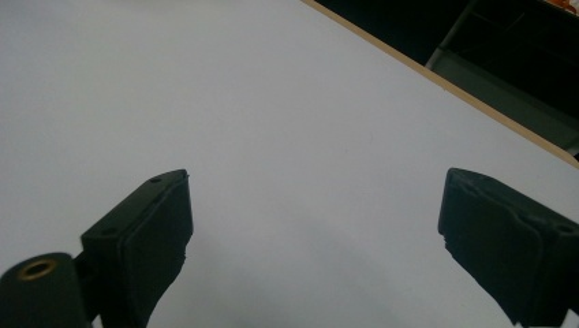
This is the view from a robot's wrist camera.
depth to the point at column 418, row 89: 37.7 centimetres.
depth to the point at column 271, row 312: 14.4 centimetres.
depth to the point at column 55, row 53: 22.3 centimetres.
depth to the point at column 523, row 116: 151.8 centimetres.
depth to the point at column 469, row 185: 8.1 centimetres.
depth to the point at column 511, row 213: 6.7 centimetres.
